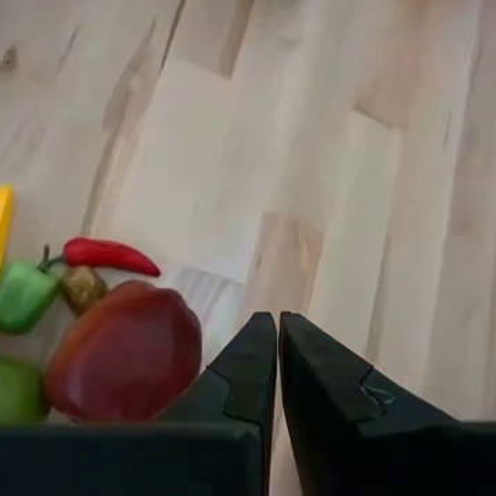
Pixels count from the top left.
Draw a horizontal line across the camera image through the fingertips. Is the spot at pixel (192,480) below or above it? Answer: Below.
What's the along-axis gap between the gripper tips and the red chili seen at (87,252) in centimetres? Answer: ~13.0 cm.
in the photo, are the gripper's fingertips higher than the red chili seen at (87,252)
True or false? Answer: False.
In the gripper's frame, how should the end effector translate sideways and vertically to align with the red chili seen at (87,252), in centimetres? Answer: 9.1 cm left, then 2.7 cm down.
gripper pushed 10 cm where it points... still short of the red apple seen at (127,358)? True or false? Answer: False.
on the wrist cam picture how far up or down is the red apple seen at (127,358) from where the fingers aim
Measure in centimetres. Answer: 5.3 cm down.
